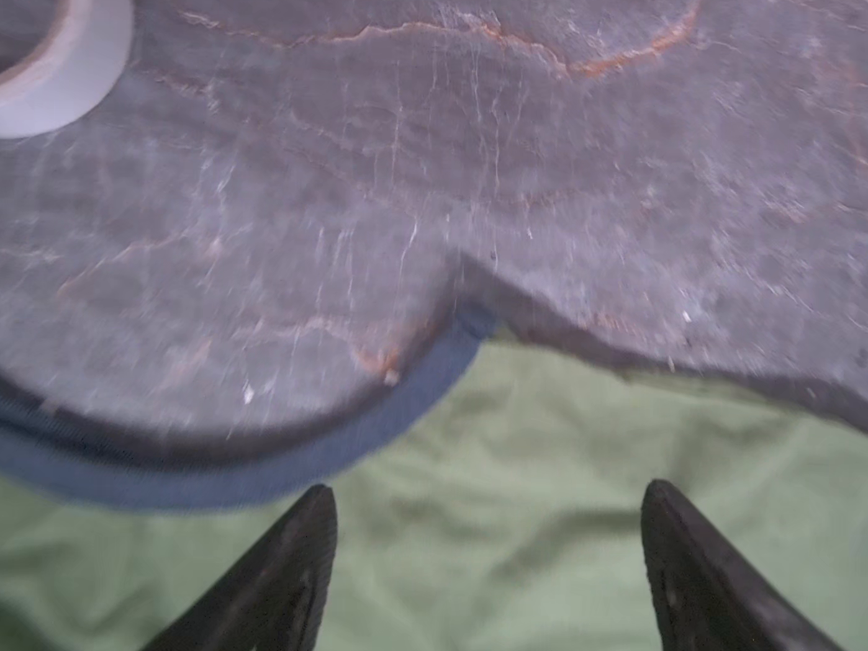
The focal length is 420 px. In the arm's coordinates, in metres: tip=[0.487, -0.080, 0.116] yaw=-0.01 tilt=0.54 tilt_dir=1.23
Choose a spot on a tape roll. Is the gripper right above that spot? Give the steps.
Tape roll: pixel (29, 100)
Spot straight below the gripper: (443, 407)
Error right in the image ≈ -0.146 m
Error up in the image ≈ 0.111 m
Image right, in the arm's axes = (cos(yaw), sin(yaw)) = (cos(-0.01), sin(-0.01)) = (1.000, -0.010)
Image up, in the arm's axes = (-sin(yaw), cos(yaw)) = (0.010, 1.000)
Move = error right × image right + error up × image up = -0.146 × (1.000, -0.010) + 0.111 × (0.010, 1.000) = (-0.145, 0.112) m
Target = tip + move = (0.487, -0.080) + (-0.145, 0.112) = (0.342, 0.032) m
Distance to move = √((-0.145)² + 0.112²) = 0.183 m
Lined up (within 0.02 m)? 0.183 ≥ 0.02, so no
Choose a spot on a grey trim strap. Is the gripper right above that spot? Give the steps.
Grey trim strap: pixel (103, 478)
Spot straight below the gripper: (443, 407)
Error right in the image ≈ -0.134 m
Error up in the image ≈ -0.019 m
Image right, in the arm's axes = (cos(yaw), sin(yaw)) = (cos(-0.01), sin(-0.01)) = (1.000, -0.010)
Image up, in the arm's axes = (-sin(yaw), cos(yaw)) = (0.010, 1.000)
Move = error right × image right + error up × image up = -0.134 × (1.000, -0.010) + (-0.019) × (0.010, 1.000) = (-0.134, -0.018) m
Target = tip + move = (0.487, -0.080) + (-0.134, -0.018) = (0.353, -0.098) m
Distance to move = √((-0.134)² + (-0.018)²) = 0.135 m
Lined up (within 0.02 m)? 0.135 ≥ 0.02, so no
